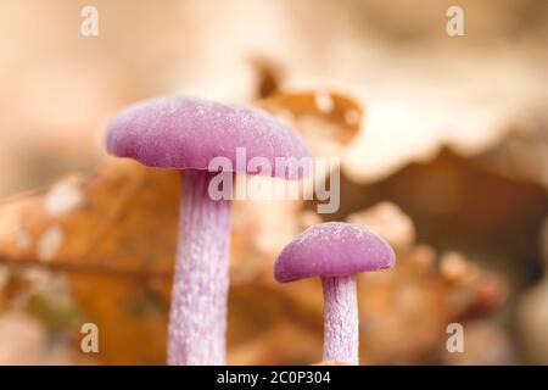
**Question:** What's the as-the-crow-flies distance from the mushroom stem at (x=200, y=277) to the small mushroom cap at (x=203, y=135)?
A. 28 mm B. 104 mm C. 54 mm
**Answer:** A

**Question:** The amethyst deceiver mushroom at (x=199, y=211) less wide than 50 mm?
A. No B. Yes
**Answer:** B

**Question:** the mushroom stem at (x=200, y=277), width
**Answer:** 8 mm

